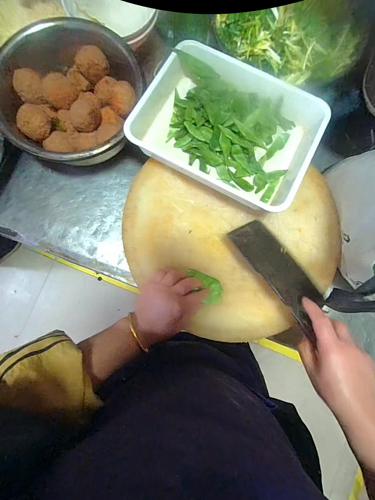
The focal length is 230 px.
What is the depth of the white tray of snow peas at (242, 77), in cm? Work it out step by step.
Edge pixels: (149, 85), (309, 165)
Physical span ≈ 33.6 cm
Span in the image = √((309 − 149)² + (165 − 85)²) = 179 px
Depth = focal length × physical span / span in the image = 230 × 33.6 / 179 = 43.2 cm
